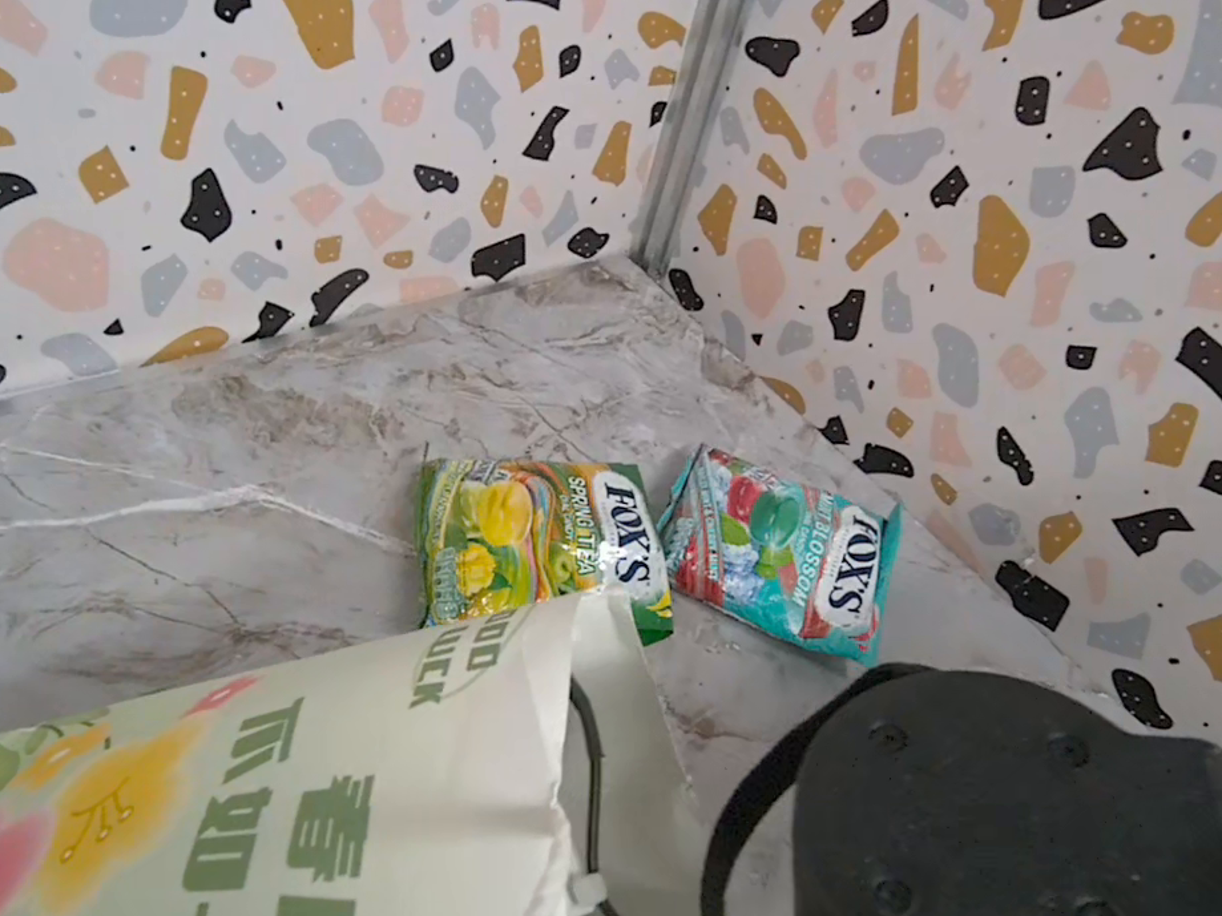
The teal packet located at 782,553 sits 55.0 centimeters from the camera.
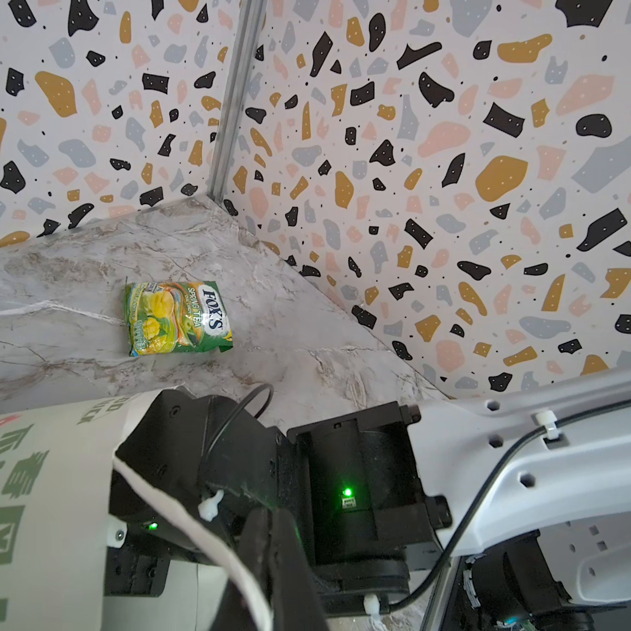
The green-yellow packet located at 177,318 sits 49.4 centimeters from the camera.
